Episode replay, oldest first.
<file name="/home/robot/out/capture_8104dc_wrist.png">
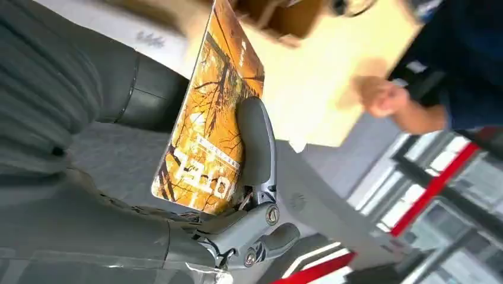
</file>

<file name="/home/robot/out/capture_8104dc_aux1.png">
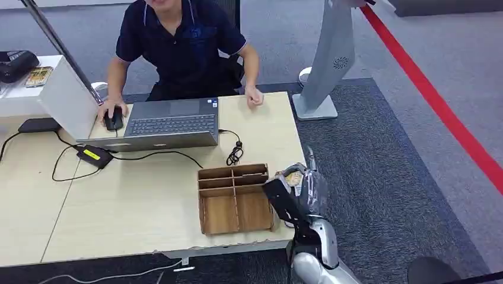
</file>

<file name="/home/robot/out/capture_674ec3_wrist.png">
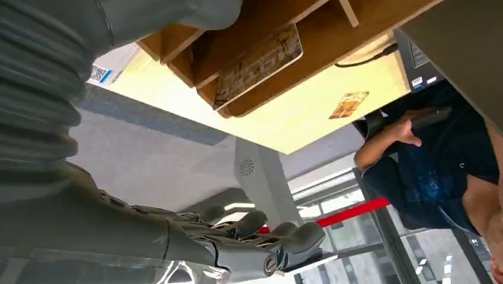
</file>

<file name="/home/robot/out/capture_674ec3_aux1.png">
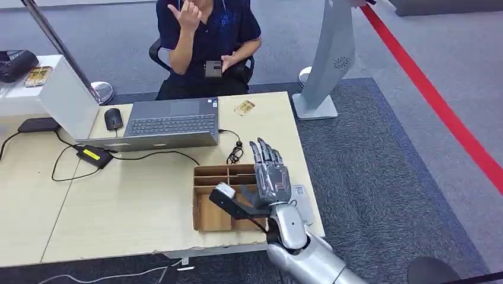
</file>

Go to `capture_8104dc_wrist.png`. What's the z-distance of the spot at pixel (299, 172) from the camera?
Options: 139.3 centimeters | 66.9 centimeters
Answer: 139.3 centimeters
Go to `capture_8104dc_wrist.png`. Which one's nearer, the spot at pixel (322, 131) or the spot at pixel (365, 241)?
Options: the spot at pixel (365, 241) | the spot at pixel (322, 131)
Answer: the spot at pixel (322, 131)
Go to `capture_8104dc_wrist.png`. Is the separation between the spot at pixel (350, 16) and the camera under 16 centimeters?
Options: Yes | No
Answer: No
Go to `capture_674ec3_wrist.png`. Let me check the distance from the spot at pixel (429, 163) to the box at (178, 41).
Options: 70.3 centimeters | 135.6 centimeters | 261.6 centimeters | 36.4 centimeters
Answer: 70.3 centimeters
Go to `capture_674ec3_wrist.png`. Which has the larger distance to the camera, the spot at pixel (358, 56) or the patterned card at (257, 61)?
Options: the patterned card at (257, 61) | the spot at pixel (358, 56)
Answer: the spot at pixel (358, 56)
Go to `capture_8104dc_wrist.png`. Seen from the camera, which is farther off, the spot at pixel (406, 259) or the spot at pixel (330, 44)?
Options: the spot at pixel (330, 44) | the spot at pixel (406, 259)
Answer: the spot at pixel (406, 259)
